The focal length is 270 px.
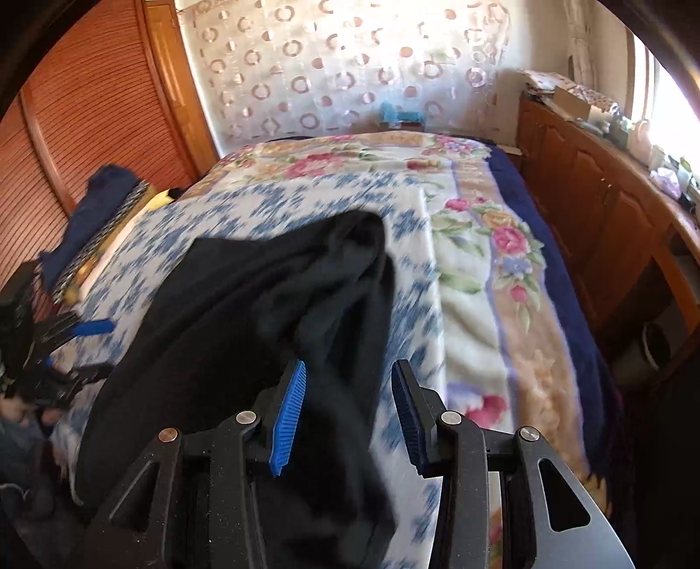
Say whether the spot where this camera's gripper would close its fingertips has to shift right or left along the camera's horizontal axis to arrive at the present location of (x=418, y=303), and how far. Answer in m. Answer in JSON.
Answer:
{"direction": "right", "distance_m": 0.053}

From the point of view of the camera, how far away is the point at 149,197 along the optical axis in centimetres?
40.5

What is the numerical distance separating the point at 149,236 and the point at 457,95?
1885mm

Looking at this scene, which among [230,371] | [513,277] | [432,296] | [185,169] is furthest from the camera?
[185,169]

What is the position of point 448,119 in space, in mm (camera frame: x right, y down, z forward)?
(679, -1220, 1486)

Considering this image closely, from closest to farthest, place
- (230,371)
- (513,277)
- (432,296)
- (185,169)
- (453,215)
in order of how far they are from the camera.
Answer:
(230,371) < (432,296) < (513,277) < (453,215) < (185,169)

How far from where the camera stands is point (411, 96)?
1.439 m

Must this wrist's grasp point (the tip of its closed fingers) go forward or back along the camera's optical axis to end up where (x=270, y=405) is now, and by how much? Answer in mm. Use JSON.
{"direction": "back", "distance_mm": 44}

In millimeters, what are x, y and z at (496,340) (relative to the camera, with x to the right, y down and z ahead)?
(270, 73, 448)

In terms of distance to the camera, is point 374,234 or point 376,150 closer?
point 374,234

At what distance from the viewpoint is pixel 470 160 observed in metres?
0.955

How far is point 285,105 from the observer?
5.276 ft

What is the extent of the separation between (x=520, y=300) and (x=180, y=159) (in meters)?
1.490

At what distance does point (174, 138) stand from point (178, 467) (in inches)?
57.93

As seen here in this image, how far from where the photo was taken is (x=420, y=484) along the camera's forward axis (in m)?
0.128

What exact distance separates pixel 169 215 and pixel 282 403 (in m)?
0.472

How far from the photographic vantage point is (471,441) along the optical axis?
0.064 metres

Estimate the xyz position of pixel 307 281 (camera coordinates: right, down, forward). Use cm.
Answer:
(-2.8, -1.3, 19.5)

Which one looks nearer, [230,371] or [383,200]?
[230,371]

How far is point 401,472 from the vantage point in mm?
135

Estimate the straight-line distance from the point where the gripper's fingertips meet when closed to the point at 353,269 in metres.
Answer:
0.099

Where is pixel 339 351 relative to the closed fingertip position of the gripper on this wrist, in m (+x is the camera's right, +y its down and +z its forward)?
(-0.006, -0.004, 0.046)

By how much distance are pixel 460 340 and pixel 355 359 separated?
35.2 cm

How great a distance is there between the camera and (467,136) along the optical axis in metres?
1.517

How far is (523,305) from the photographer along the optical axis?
1.588 feet

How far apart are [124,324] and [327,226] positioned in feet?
0.876
